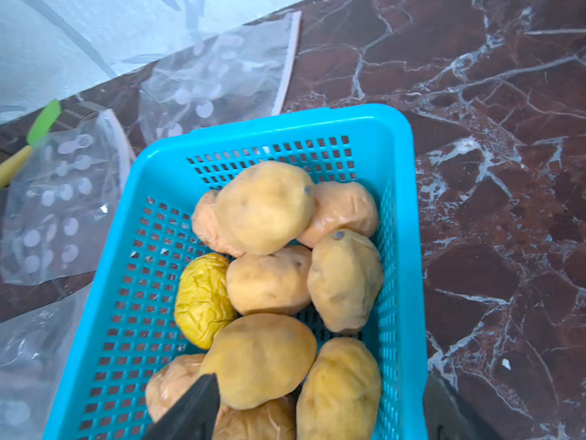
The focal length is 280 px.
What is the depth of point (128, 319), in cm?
24.6
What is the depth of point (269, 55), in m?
0.428
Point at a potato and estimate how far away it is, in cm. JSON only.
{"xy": [342, 387], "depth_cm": 19.2}
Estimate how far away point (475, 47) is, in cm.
33.6
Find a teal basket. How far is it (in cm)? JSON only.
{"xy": [353, 143], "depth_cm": 24.1}
